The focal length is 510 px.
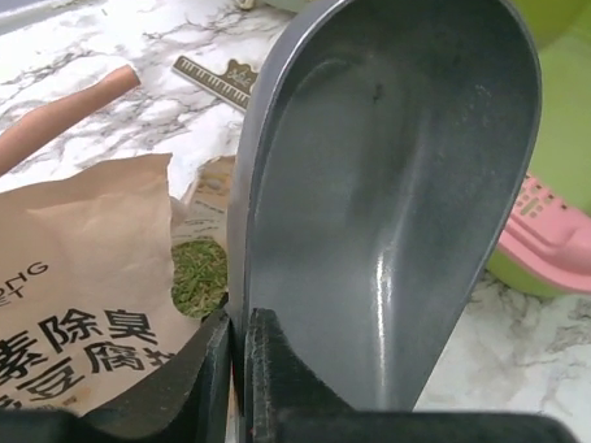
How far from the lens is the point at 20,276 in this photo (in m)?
0.18

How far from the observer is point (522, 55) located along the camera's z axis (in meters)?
0.14

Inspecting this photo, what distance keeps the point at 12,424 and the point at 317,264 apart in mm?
151

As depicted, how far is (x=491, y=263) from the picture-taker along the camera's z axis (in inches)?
17.23

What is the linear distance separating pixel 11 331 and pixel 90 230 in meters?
0.07

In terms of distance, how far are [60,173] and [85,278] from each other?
1.090ft

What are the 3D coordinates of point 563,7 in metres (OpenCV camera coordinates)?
(0.292, -0.234, 0.589)

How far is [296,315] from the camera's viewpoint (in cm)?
17.0

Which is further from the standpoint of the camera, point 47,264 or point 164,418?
point 47,264

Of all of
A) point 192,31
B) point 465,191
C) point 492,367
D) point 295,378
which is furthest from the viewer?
point 192,31

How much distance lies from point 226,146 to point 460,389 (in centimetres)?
30.9

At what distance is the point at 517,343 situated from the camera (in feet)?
1.42

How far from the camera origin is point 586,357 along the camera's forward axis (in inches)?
17.02

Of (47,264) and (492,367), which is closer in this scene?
(47,264)

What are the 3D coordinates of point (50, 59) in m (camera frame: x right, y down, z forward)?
(-0.268, -0.177, 0.551)

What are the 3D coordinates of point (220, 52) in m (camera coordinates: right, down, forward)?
(-0.084, -0.187, 0.575)

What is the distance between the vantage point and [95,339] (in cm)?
22.4

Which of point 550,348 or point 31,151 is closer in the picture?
point 31,151

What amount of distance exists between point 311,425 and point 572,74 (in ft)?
2.18

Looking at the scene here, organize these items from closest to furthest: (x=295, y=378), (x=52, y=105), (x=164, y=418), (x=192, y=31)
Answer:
(x=164, y=418), (x=295, y=378), (x=52, y=105), (x=192, y=31)

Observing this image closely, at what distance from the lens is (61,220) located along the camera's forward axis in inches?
6.56

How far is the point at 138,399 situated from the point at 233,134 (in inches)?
18.02

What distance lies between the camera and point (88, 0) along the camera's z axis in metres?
0.60
